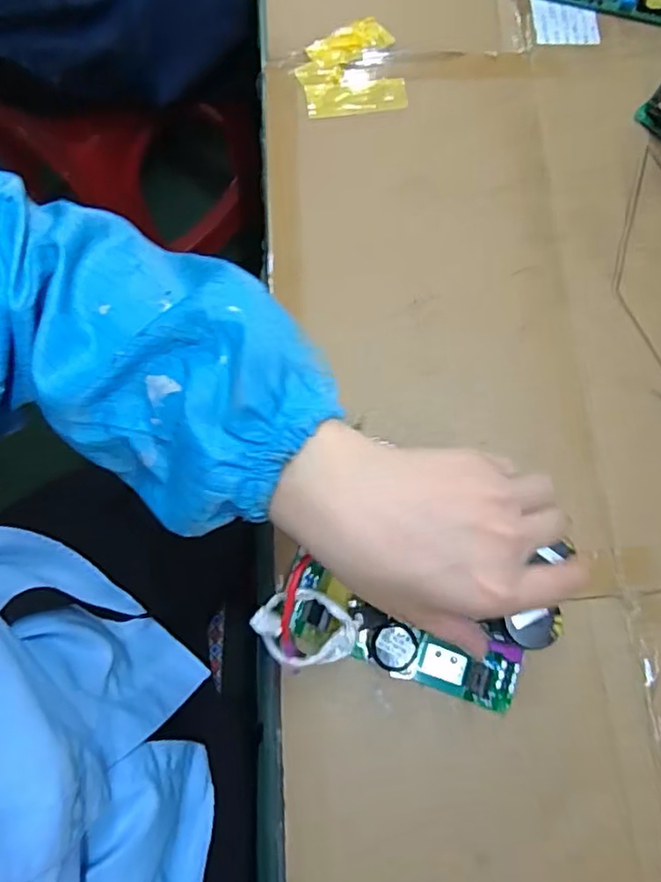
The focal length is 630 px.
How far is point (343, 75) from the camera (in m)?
0.460
